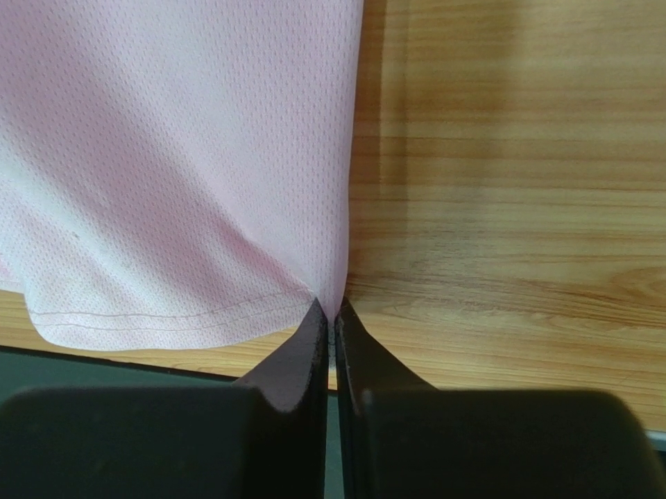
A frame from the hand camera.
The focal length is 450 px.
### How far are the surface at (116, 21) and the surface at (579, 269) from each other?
0.135 meters

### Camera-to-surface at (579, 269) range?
0.124 meters

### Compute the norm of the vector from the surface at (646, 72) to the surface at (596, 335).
0.083 meters

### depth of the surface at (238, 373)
0.193 meters

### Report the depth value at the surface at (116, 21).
0.103 meters

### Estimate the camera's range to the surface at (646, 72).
0.089 meters

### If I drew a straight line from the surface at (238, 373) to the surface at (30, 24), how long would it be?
0.141 meters

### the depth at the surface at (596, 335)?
0.140 meters

